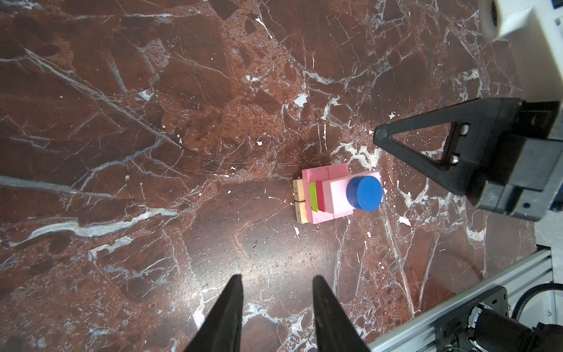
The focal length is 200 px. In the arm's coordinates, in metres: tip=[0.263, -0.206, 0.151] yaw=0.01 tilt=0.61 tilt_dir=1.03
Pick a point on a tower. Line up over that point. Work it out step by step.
Tower: pixel (335, 192)
Where the gripper would land: (235, 228)
Offset right in the picture ≈ 0.082 m
Offset up in the picture ≈ 0.040 m
Picture right, in the arm's axes = (cos(yaw), sin(yaw)) = (cos(0.01), sin(0.01)) = (1.000, 0.010)
Picture up, in the arm's axes = (-sin(yaw), cos(yaw)) = (-0.010, 1.000)
Move = offset right × picture right + offset up × picture up = 0.082 × (1.000, 0.010) + 0.040 × (-0.010, 1.000) = (0.082, 0.041) m
New position = tip + move = (0.263, -0.206) + (0.082, 0.041) = (0.345, -0.165) m
Length of the move = √(0.082² + 0.041²) = 0.092 m
Lined up before moving (within 0.02 m)? 0.092 ≥ 0.02, so no
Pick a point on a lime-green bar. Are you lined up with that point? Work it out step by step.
Lime-green bar: pixel (313, 198)
Where the gripper would land: (235, 228)
Offset right in the picture ≈ 0.079 m
Offset up in the picture ≈ 0.033 m
Picture right, in the arm's axes = (cos(yaw), sin(yaw)) = (cos(0.01), sin(0.01)) = (1.000, 0.010)
Picture up, in the arm's axes = (-sin(yaw), cos(yaw)) = (-0.010, 1.000)
Move = offset right × picture right + offset up × picture up = 0.079 × (1.000, 0.010) + 0.033 × (-0.010, 1.000) = (0.079, 0.034) m
New position = tip + move = (0.263, -0.206) + (0.079, 0.034) = (0.342, -0.172) m
Length of the move = √(0.079² + 0.034²) = 0.086 m
Lined up (within 0.02 m)? 0.086 ≥ 0.02, so no
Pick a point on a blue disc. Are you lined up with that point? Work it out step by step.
Blue disc: pixel (365, 194)
Where the gripper would land: (235, 228)
Offset right in the picture ≈ 0.103 m
Offset up in the picture ≈ 0.039 m
Picture right, in the arm's axes = (cos(yaw), sin(yaw)) = (cos(0.01), sin(0.01)) = (1.000, 0.010)
Picture up, in the arm's axes = (-sin(yaw), cos(yaw)) = (-0.010, 1.000)
Move = offset right × picture right + offset up × picture up = 0.103 × (1.000, 0.010) + 0.039 × (-0.010, 1.000) = (0.103, 0.040) m
New position = tip + move = (0.263, -0.206) + (0.103, 0.040) = (0.366, -0.166) m
Length of the move = √(0.103² + 0.040²) = 0.110 m
Lined up (within 0.02 m)? 0.110 ≥ 0.02, so no
